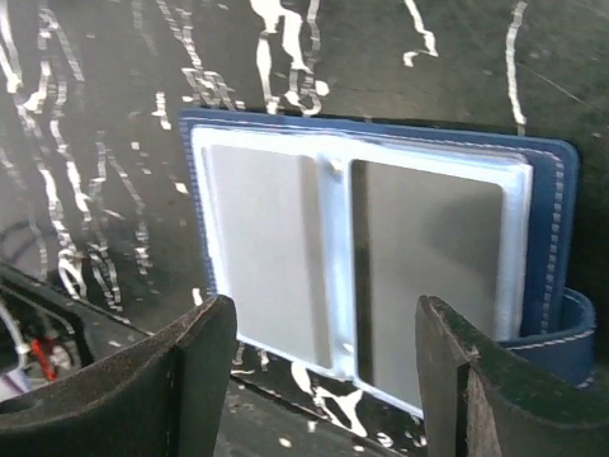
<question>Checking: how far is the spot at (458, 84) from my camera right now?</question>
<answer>153 mm.</answer>
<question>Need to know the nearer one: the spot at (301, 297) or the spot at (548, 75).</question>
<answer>The spot at (548, 75).</answer>
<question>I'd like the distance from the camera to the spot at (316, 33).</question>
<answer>180 mm.</answer>
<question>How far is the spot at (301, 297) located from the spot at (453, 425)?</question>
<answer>121 mm.</answer>
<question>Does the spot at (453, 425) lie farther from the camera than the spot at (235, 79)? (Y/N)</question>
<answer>N.</answer>
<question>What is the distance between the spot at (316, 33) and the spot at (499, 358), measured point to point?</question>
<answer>125 mm.</answer>
